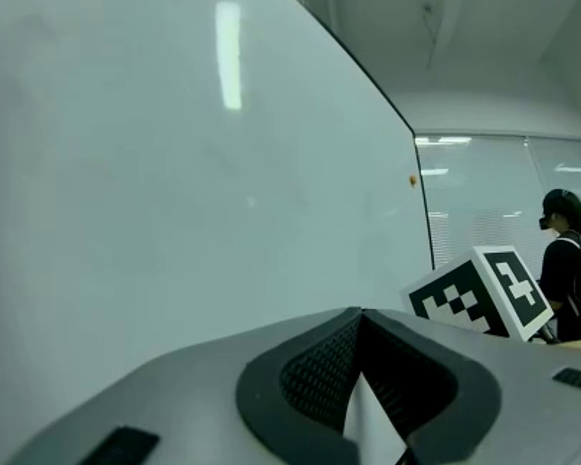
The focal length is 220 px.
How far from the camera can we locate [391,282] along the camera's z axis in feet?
1.23

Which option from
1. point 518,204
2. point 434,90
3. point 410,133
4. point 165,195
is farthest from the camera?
point 434,90

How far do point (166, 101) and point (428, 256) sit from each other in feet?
2.14

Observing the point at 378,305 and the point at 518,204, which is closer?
the point at 378,305

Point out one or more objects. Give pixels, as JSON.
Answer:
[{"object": "whiteboard", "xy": [111, 197]}]

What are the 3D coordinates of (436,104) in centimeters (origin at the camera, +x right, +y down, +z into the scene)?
(133.1, -122.8, 153.3)

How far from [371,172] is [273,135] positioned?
22.4cm

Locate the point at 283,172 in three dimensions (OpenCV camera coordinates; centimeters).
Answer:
(-1.0, -6.7, 24.4)

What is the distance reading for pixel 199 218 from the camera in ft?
0.60

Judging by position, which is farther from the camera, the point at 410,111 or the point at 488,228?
the point at 410,111

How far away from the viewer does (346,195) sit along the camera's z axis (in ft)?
1.04

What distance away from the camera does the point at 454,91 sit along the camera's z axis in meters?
1.47

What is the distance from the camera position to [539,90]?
107.2 centimetres

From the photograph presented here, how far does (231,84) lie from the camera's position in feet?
0.68

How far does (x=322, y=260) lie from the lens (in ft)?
0.88

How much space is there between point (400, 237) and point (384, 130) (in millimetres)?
269

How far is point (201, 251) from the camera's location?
0.594 ft

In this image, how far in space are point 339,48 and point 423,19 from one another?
2.32 metres
